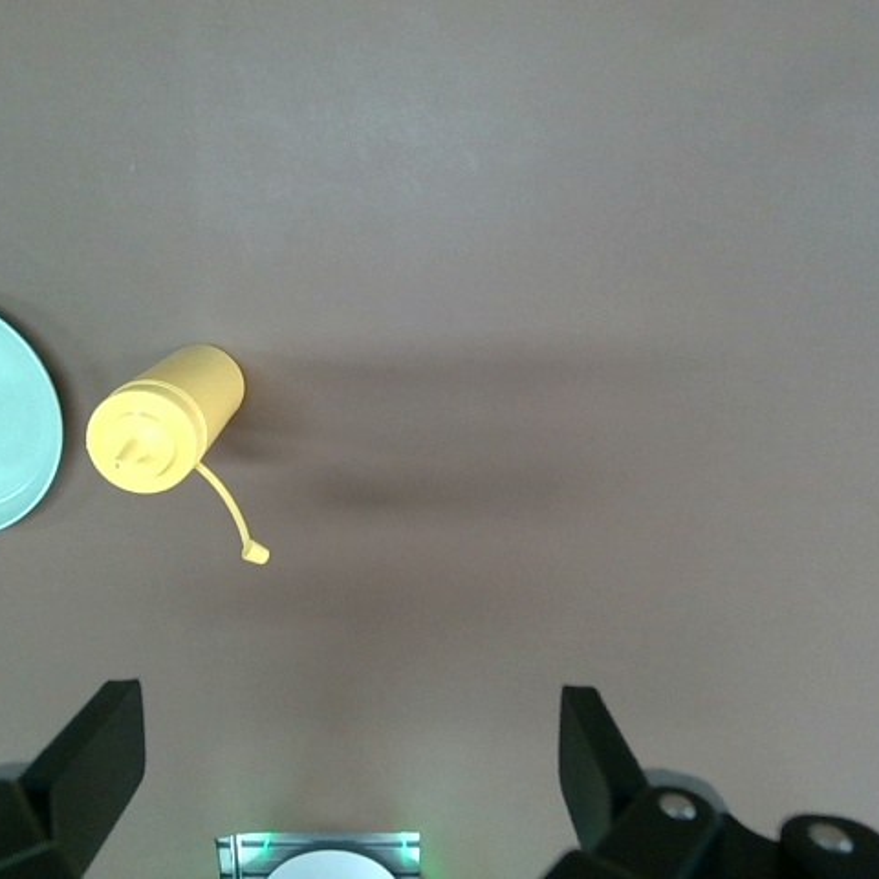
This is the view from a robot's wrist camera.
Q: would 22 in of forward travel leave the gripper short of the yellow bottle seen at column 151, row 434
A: Nope.
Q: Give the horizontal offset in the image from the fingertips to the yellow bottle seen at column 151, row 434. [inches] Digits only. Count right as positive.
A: -5.0
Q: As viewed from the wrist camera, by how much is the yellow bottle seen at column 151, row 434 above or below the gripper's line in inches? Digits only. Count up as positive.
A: +1.5
